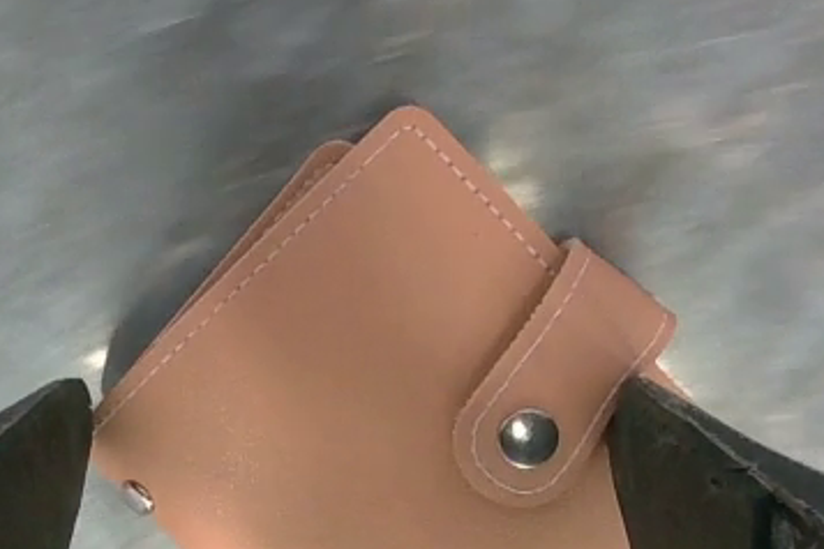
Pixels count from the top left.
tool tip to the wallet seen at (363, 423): 0.2 in
